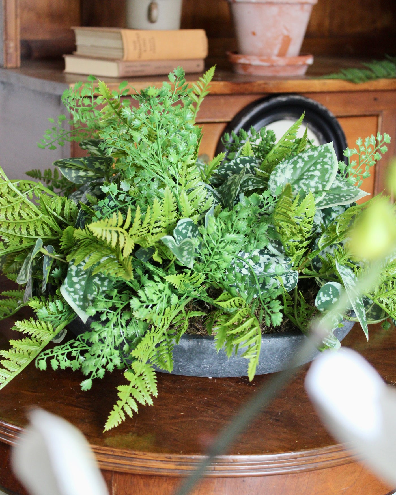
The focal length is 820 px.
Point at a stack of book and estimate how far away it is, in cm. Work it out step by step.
Position in the image: (136, 52)
Edge pixels: (64, 56), (207, 49)
Span in pixels = sqrt((207 - 64)^2 + (56 - 49)^2) = 143 px
True span: about 20.7 cm
Depth = focal length * true span / span in pixels = 820 * 20.7 / 143 = 118.7 cm
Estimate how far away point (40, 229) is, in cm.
71.5
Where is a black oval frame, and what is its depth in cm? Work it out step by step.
Position in the image: (294, 111)
Edge pixels: (236, 114), (339, 124)
Span in pixels = sqrt((339 - 236)^2 + (124 - 114)^2) = 103 px
True span: about 16.0 cm
Depth = focal length * true span / span in pixels = 820 * 16.0 / 103 = 127.4 cm
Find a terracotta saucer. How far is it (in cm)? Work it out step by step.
Position in the image: (270, 64)
Edge pixels: (231, 63), (311, 64)
Span in pixels = sqrt((311 - 231)^2 + (64 - 63)^2) = 80 px
True span: about 12.4 cm
Depth = focal length * true span / span in pixels = 820 * 12.4 / 80 = 127.1 cm
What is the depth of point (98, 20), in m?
1.414
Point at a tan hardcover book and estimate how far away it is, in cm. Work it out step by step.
Position in the image: (128, 67)
Edge pixels: (65, 66), (204, 67)
Span in pixels = sqrt((204 - 65)^2 + (67 - 66)^2) = 139 px
True span: about 20.0 cm
Depth = focal length * true span / span in pixels = 820 * 20.0 / 139 = 118.0 cm
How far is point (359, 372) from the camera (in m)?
0.719
